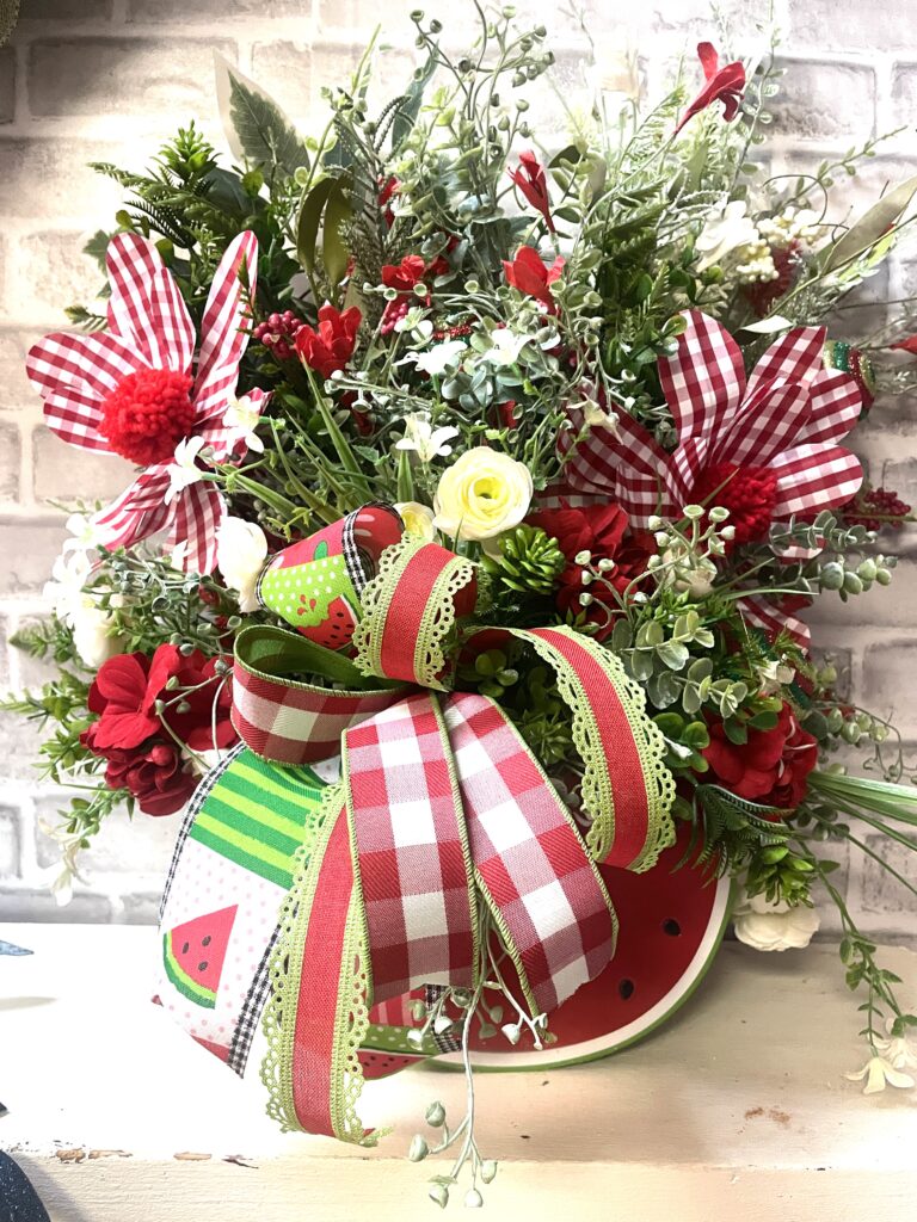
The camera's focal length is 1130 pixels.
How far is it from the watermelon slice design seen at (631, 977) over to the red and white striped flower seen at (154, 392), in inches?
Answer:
15.7 inches
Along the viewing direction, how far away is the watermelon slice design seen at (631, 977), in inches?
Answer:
23.0 inches
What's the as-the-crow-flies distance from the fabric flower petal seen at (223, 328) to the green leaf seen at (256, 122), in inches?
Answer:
4.6 inches
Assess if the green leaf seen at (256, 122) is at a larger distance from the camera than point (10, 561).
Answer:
nope
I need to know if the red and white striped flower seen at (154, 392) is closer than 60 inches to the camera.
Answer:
yep
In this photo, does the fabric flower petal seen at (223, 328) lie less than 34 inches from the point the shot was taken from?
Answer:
yep
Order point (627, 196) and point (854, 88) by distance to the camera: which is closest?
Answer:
point (627, 196)
